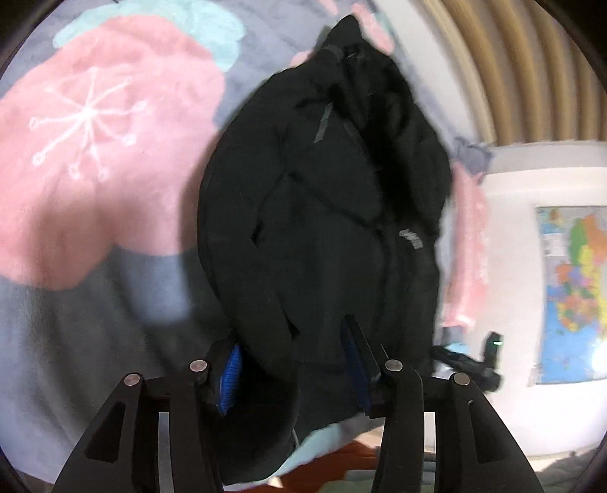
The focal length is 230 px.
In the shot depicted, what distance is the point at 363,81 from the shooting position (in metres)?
0.223

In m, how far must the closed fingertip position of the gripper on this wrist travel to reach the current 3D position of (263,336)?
0.026

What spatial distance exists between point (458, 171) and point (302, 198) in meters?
0.869

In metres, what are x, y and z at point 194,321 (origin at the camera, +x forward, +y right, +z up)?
(0.133, -0.066, -0.040)

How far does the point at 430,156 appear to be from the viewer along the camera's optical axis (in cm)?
26.7

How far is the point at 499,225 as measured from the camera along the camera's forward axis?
786 millimetres

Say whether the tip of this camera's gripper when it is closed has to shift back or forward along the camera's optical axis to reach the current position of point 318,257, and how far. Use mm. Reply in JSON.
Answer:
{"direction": "forward", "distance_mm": 49}

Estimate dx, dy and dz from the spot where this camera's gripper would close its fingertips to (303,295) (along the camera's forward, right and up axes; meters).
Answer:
(0.040, 0.003, 0.006)

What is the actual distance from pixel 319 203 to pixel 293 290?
0.243 feet

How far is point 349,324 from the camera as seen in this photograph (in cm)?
10.3

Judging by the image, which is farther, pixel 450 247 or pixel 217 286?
pixel 450 247

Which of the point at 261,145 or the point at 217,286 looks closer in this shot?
the point at 217,286

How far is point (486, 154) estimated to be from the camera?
2.404 ft

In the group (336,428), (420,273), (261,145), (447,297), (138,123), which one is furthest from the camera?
(447,297)

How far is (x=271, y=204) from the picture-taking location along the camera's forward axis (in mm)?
161

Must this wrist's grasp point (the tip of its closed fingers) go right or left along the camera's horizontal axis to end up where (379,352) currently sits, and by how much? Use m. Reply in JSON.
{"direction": "right", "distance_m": 0.031}

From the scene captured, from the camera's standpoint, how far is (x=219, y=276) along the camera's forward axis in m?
0.113

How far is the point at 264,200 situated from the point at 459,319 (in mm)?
710

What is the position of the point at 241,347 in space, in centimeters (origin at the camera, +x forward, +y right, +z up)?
(10.4, -2.8, -4.3)

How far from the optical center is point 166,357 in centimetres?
11.8

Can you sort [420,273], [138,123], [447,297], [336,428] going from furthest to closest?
[447,297]
[420,273]
[336,428]
[138,123]

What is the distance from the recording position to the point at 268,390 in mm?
107

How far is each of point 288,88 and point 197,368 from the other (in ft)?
0.696

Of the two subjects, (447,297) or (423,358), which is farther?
(447,297)

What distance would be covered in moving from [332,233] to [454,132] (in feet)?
3.480

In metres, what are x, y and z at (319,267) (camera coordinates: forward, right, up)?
(0.179, 0.015, -0.008)

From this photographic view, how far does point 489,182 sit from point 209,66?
1.174 m
